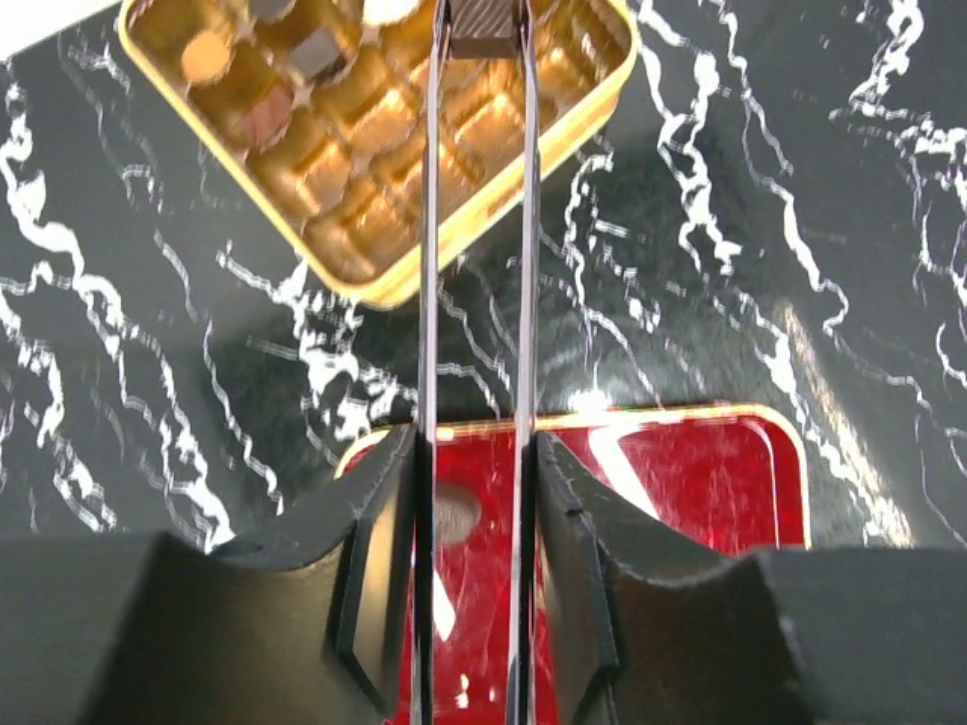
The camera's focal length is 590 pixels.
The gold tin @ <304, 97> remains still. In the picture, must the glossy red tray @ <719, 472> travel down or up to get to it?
Up
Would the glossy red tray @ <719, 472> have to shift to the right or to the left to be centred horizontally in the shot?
Left
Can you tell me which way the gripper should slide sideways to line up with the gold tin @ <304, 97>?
Left
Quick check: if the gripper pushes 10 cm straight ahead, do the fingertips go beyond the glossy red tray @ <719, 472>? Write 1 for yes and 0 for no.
1
